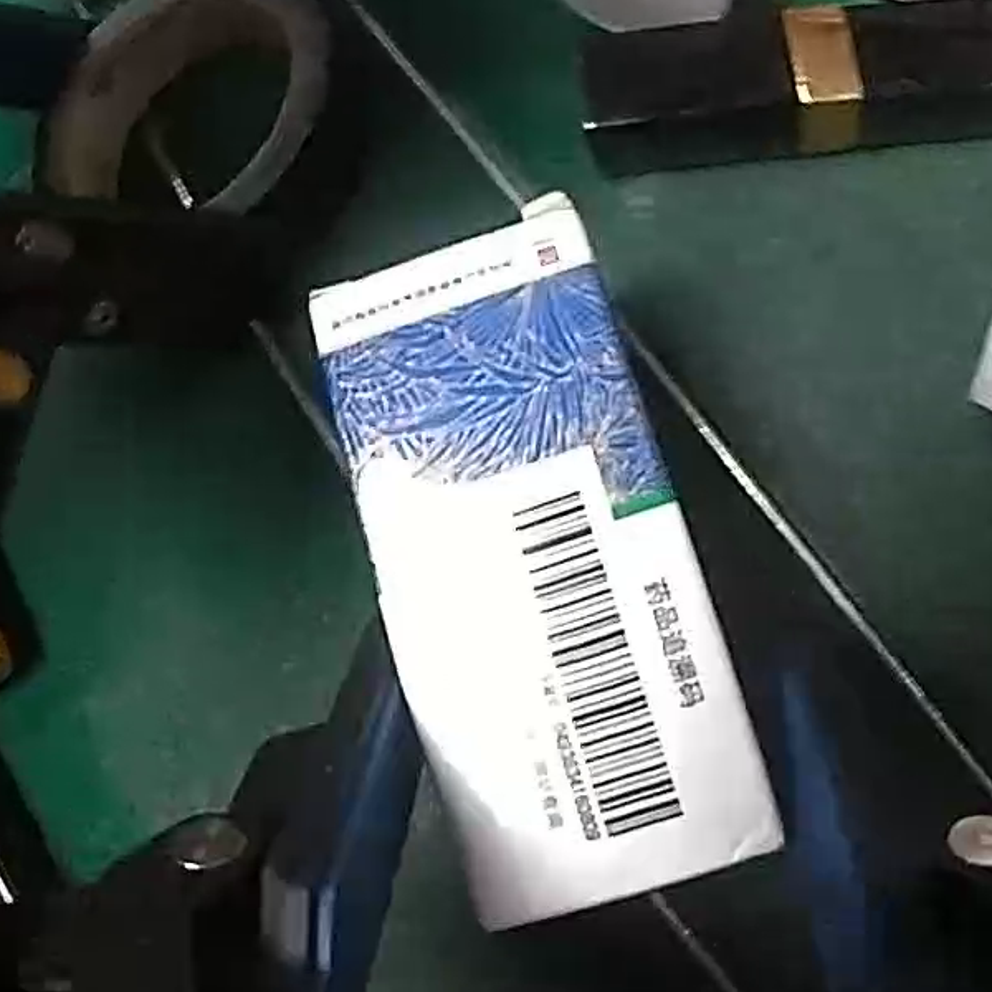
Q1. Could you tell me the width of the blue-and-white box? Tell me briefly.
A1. Approximately 0.033m.

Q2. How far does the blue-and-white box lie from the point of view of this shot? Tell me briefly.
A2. Estimated at 0.100m.

